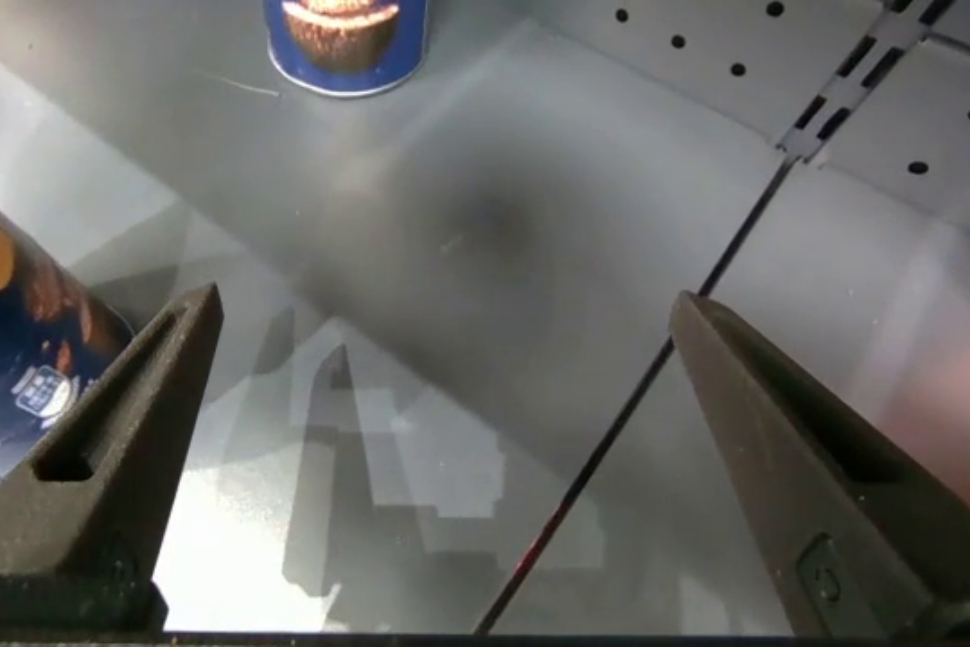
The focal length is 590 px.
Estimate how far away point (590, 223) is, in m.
0.22
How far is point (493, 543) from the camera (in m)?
0.17
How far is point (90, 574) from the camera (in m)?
0.07
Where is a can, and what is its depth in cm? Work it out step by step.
Pixel: (345, 44)
Edges: (270, 48), (424, 48)
Size in the image = 424 − 270 = 154 px
Real size ≈ 6.4 cm
Depth = focal length × real size / size in the image = 590 × 6.4 / 154 = 24.5 cm
